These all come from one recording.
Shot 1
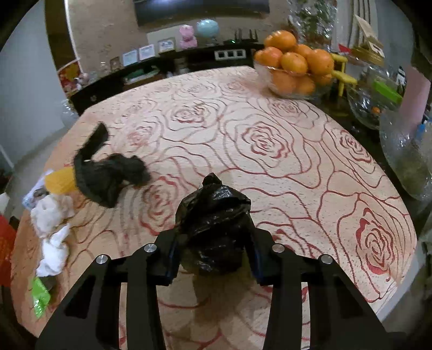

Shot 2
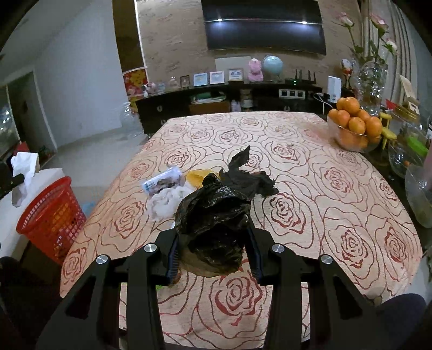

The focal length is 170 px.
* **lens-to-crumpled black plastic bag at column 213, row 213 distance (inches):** 3.3
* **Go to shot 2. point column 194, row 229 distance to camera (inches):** 3.3
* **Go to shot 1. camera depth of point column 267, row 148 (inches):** 7.6
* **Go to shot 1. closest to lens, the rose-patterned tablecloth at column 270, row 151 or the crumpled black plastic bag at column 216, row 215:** crumpled black plastic bag
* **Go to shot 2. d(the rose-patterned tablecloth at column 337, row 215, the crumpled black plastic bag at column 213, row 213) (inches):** 9.1
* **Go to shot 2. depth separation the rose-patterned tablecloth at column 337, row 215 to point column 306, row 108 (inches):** 37.3
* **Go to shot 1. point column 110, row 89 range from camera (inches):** 40.3
